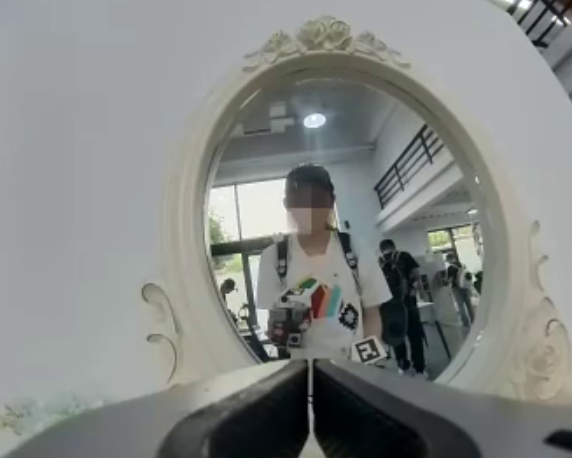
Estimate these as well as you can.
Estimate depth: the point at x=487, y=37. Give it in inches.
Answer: Approximately 21.3 in.
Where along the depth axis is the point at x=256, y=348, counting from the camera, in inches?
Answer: The camera is 13.1 in from the point at x=256, y=348.
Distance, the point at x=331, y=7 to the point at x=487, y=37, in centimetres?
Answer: approx 48.6 cm
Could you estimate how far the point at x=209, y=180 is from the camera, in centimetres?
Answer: Somewhere near 37.4 cm.
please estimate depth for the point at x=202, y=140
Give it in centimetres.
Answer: Around 36.7 cm.
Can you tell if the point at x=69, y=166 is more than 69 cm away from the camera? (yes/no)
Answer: no
